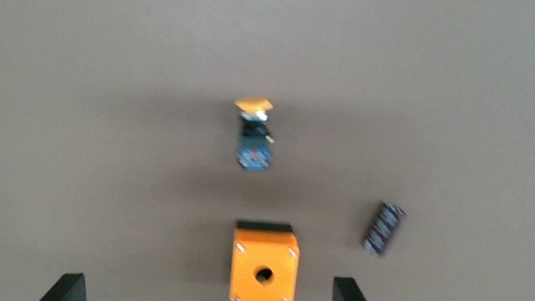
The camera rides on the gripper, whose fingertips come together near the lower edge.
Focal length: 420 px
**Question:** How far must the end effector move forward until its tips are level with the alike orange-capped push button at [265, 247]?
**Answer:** 300 mm

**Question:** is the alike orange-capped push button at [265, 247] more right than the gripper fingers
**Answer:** Yes

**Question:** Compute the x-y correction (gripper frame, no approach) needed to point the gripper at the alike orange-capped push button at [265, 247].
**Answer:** 42 mm to the right, 103 mm down

